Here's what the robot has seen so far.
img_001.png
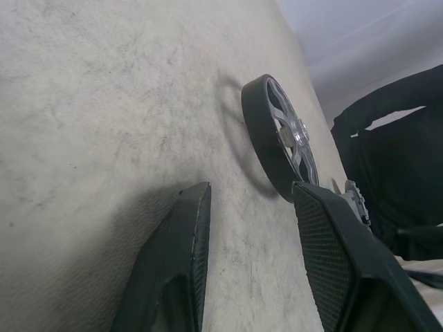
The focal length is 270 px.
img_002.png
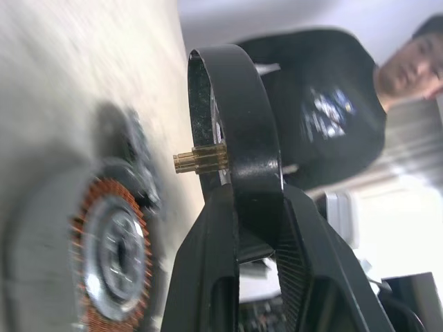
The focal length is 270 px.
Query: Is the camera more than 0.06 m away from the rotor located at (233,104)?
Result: Yes
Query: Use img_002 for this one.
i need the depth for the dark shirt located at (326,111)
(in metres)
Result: 0.869
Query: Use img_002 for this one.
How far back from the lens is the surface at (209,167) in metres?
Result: 0.103
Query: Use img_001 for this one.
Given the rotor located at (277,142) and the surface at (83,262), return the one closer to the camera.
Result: surface at (83,262)
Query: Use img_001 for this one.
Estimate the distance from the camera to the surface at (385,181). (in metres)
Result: 0.864
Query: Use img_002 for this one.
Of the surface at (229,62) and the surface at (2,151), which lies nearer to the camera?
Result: surface at (229,62)
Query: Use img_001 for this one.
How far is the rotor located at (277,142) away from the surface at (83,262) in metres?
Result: 0.113
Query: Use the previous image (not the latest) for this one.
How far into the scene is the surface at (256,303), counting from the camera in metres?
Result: 0.116
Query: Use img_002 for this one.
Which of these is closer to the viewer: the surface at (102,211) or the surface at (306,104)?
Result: surface at (102,211)
